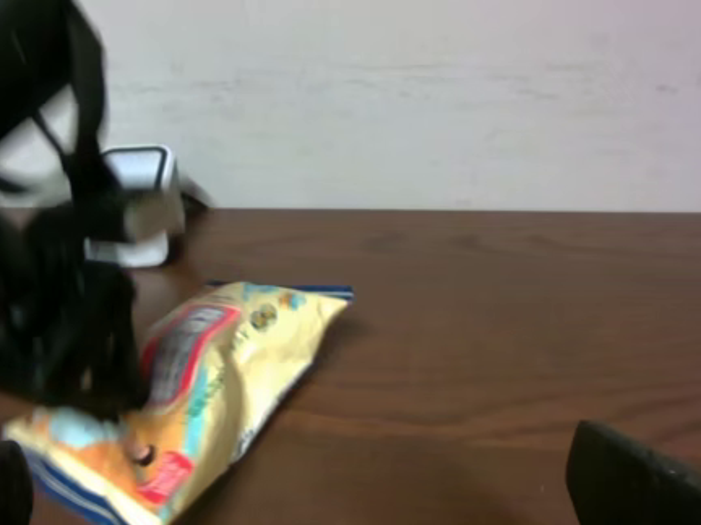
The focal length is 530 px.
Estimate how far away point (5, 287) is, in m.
0.208
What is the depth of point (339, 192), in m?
0.586
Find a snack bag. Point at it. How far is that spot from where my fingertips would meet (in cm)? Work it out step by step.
Where the fingertips would meet: pixel (286, 482), depth ≈ 9.5 cm
Snack bag: pixel (127, 469), depth ≈ 25.1 cm
Forward = object depth - fingertip depth = 25.1 - 9.5 = 15.6 cm
Right of the fingertips ≈ -7.6 cm
Down from the fingertips ≈ 5.1 cm
Straight-line distance = sqrt(forward^2 + right^2 + down^2) = sqrt(15.6^2 + (-7.6)^2 + 5.1^2) = 18.1 cm
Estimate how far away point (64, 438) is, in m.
0.256
